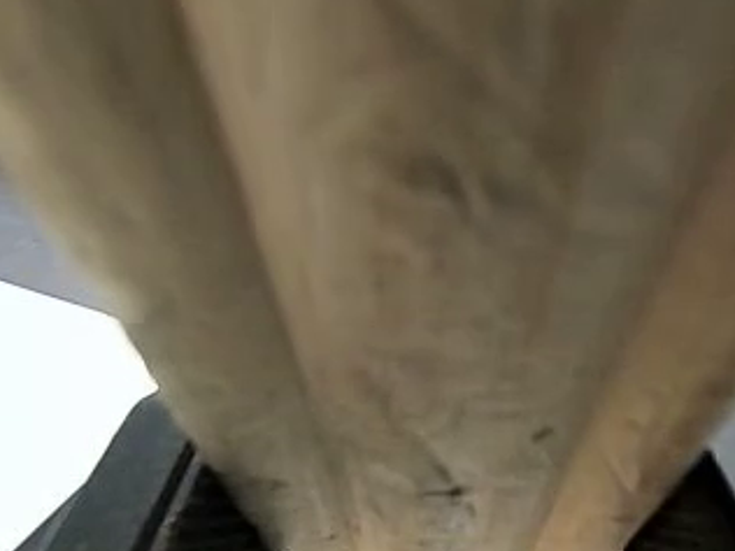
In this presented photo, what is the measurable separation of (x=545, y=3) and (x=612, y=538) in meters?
0.054

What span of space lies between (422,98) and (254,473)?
0.039 meters

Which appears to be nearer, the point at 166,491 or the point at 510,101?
the point at 510,101

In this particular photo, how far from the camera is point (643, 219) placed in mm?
42

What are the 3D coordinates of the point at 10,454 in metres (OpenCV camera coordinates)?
(-0.225, 0.115, 0.464)

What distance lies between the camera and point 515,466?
0.192 feet

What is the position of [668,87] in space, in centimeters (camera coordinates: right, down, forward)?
(1.6, -1.0, 3.7)

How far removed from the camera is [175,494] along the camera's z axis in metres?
0.062

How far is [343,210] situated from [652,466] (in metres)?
0.036

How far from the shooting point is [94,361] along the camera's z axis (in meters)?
0.602

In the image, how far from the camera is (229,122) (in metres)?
0.041

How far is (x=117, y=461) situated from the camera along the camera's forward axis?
0.215ft

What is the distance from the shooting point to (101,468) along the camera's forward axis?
6.5 cm

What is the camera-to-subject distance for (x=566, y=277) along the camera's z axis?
0.045 metres

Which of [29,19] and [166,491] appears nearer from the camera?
[29,19]

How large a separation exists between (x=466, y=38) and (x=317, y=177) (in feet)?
0.038

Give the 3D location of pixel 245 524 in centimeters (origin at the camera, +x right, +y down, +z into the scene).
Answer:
(-1.2, 2.5, 7.0)

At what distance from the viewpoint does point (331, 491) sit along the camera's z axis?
0.065 metres

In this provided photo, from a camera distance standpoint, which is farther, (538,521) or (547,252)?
(538,521)
